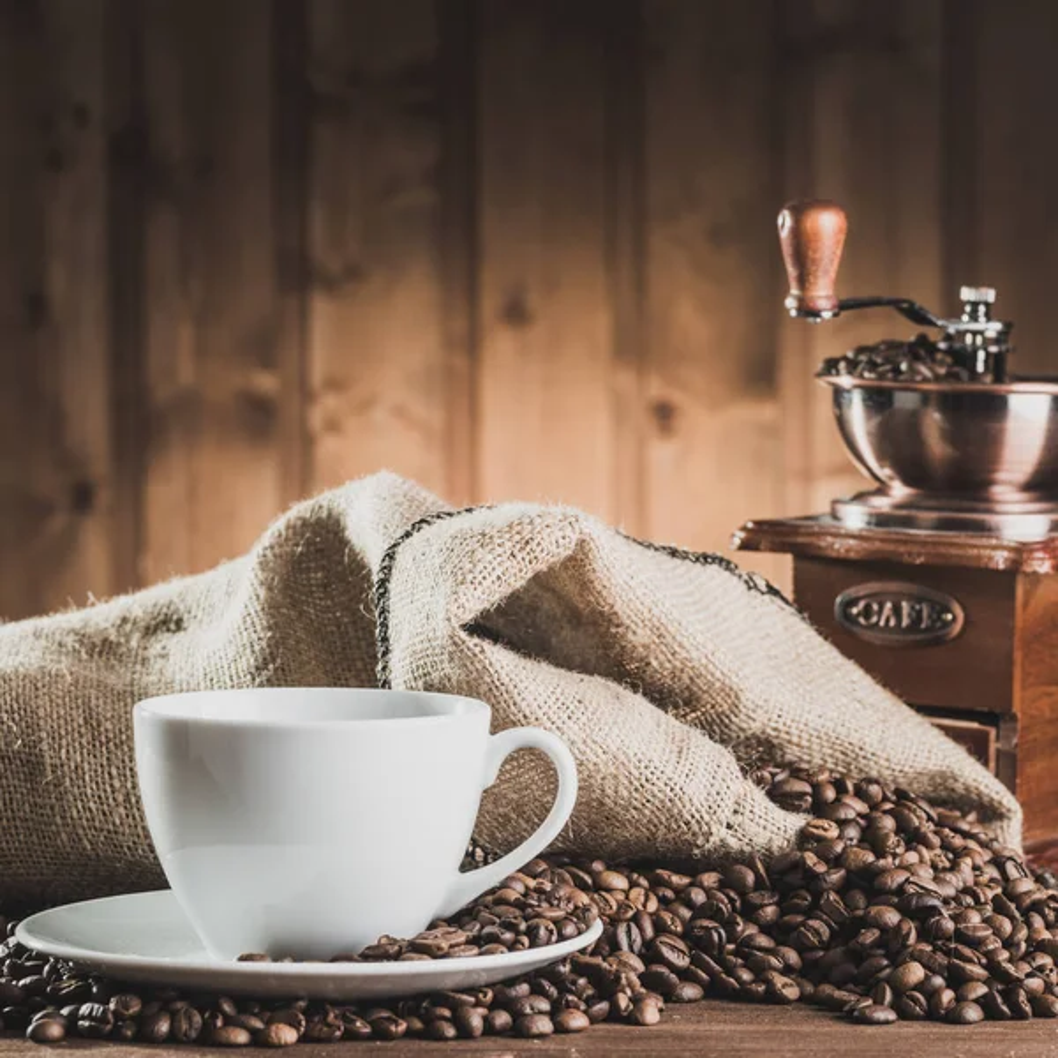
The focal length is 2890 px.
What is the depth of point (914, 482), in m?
1.157
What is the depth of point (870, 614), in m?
1.152
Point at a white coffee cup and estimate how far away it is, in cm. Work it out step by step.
Position in the image: (325, 812)
Edges: (149, 819), (575, 797)
Apparent size = sqrt((575 - 149)^2 + (819 - 797)^2) = 427 px
Real size ≈ 10.6 cm
Depth = focal length * real size / apparent size = 2890 * 10.6 / 427 = 71.7 cm
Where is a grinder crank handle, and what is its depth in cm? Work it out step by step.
Position in the image: (822, 263)
Edges: (780, 228), (983, 328)
Apparent size = sqrt((983 - 780)^2 + (328 - 228)^2) = 226 px
Real size ≈ 8.9 cm
Depth = focal length * real size / apparent size = 2890 * 8.9 / 226 = 113.8 cm
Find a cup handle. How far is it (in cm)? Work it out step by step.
Position in the image: (542, 833)
Edges: (443, 917), (556, 736)
Apparent size = sqrt((556 - 443)^2 + (917 - 736)^2) = 213 px
Real size ≈ 5.5 cm
Depth = focal length * real size / apparent size = 2890 * 5.5 / 213 = 74.6 cm
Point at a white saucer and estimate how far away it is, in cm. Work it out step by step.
Position in the image: (186, 963)
Edges: (16, 937), (582, 947)
Apparent size = sqrt((582 - 16)^2 + (947 - 937)^2) = 566 px
Real size ≈ 13.9 cm
Depth = focal length * real size / apparent size = 2890 * 13.9 / 566 = 71.0 cm
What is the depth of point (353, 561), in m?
0.918
